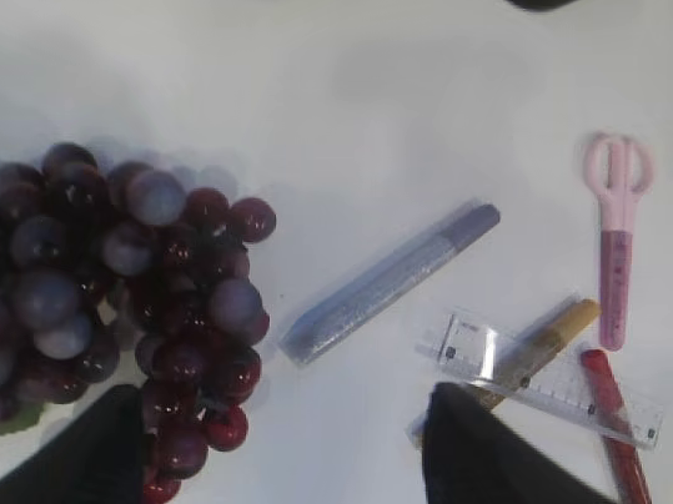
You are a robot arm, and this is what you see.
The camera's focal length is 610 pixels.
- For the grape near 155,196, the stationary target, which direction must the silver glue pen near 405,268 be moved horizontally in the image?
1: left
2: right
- 1
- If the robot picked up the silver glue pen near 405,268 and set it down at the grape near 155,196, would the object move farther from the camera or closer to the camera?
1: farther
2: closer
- 2
